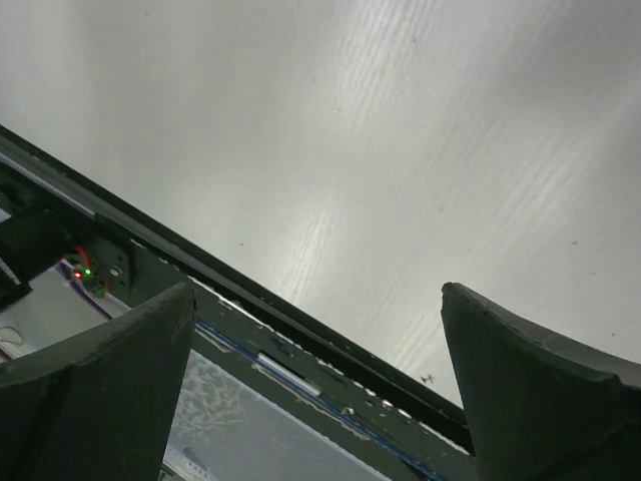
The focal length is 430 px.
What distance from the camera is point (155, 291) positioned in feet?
1.47

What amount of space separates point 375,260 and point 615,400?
0.756 ft

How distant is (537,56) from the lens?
0.19m

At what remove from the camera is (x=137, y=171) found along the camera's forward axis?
14.11 inches

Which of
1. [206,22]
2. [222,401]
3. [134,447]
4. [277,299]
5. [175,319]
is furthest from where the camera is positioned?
[222,401]

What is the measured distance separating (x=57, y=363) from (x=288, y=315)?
30.1 cm

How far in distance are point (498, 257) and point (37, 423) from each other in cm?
23.3

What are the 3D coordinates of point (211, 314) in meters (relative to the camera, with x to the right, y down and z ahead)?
(-0.107, 0.072, 0.425)

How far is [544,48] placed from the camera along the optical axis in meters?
0.18

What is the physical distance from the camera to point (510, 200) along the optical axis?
22.6cm

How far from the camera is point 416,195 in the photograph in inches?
9.84

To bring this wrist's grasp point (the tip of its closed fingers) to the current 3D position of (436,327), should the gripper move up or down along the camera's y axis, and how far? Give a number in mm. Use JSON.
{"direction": "down", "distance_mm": 43}

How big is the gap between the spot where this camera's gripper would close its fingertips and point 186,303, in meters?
0.04

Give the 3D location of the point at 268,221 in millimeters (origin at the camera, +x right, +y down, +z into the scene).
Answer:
(-38, -14, 319)

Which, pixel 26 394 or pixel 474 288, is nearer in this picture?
pixel 26 394

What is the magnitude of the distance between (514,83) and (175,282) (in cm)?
34.0

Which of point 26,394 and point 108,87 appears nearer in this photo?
point 26,394

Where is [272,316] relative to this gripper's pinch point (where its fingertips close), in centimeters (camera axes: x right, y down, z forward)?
(-4.2, 5.1, 24.2)

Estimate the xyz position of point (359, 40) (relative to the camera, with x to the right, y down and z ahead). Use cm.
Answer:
(1.9, -10.0, 21.6)

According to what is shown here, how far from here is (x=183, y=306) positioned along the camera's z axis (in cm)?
13.6

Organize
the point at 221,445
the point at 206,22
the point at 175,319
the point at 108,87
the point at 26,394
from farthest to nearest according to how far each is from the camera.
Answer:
the point at 221,445 → the point at 108,87 → the point at 206,22 → the point at 175,319 → the point at 26,394

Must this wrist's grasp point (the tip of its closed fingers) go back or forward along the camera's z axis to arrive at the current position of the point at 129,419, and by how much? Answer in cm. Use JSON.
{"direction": "back", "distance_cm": 5.1}

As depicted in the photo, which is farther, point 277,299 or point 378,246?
point 277,299

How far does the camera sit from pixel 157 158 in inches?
13.24

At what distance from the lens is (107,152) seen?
14.27 inches

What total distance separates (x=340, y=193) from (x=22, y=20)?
0.896 ft

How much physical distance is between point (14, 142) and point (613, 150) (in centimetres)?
49.1
